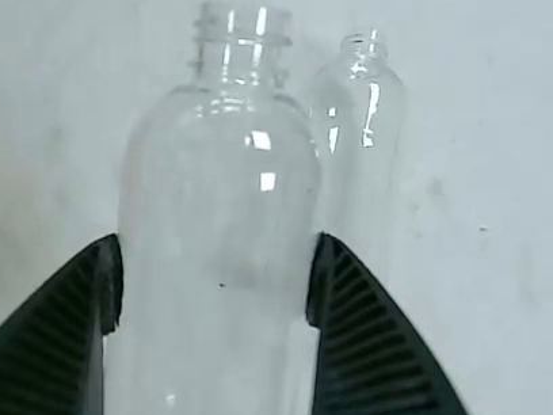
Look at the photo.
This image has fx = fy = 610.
the spot at pixel <502, 239> camera range ... 275 mm
more distant of the spot at pixel <552, 2> / the spot at pixel <19, 254> ... the spot at pixel <552, 2>
the spot at pixel <240, 8> depth ... 270 mm
the spot at pixel <507, 178> observed depth ... 284 mm
distance camera to the spot at pixel <403, 129> ... 276 mm
sensor-to-spot at pixel <468, 376> distance ... 253 mm
